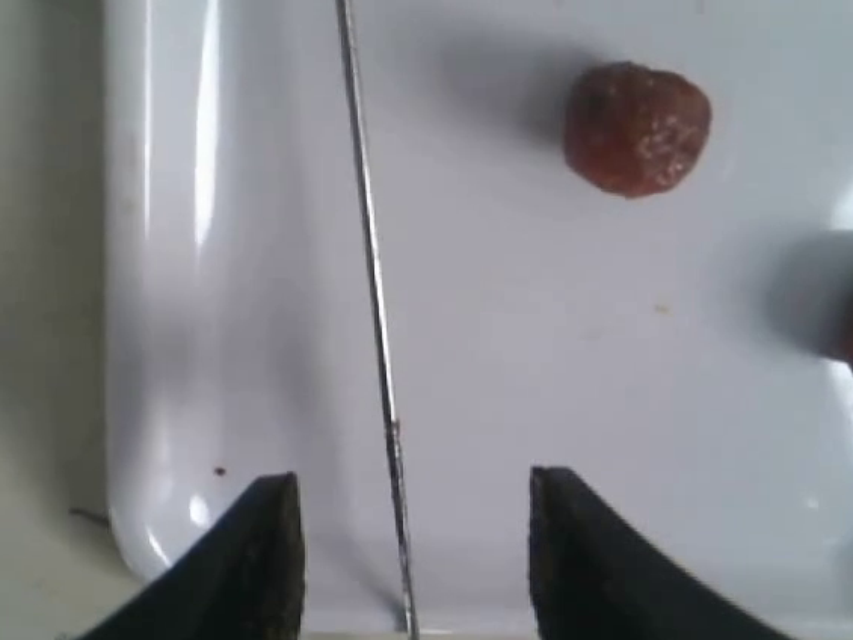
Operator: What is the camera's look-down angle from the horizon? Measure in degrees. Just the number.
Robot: 67
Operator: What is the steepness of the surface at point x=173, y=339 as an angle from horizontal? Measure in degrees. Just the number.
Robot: 24
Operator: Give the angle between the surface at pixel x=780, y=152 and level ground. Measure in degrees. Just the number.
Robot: 1
